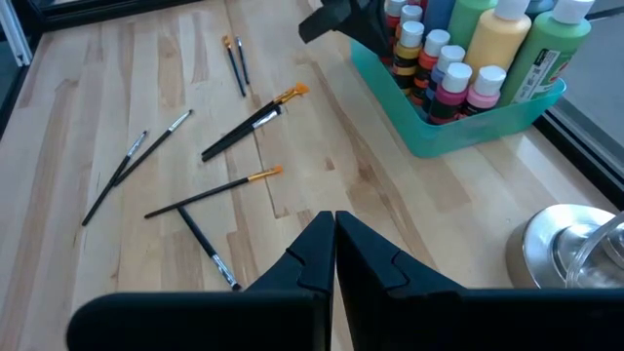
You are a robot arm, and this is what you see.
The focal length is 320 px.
Estimate depth: the point at column 355, row 322. Answer in centimetres. Tell me briefly.
Roughly 8.3 cm from the viewpoint.
The point at column 360, row 208 and the point at column 245, row 295: which one is nearer to the camera? Tell me briefly.
It looks like the point at column 245, row 295 is nearer.
Could you tell me how far apart the point at column 547, row 56 and the point at column 235, row 226 really are? Answer in centimetres. Tell me briefly.
Somewhere around 37.3 cm.
What depth does the camera see the point at column 547, row 56 at? Answer in centimetres. Tell me briefly.
The camera is 31.8 cm from the point at column 547, row 56.
How far is it from the point at column 360, row 208 over to the point at column 204, row 258? Answer in centimetres. Tell me briefly.
About 17.9 cm, straight-line.
Range to the point at column 204, row 258? Answer in centimetres. Tell me briefly.
Its depth is about 33.5 cm.
Depth of the point at column 235, row 226 from the viewer? Answer in centimetres. Tell me briefly.
Around 35.5 cm.
Estimate depth: the point at column 271, row 36. Answer in centimetres. Tell me briefly.
It's roughly 57.3 cm from the lens.
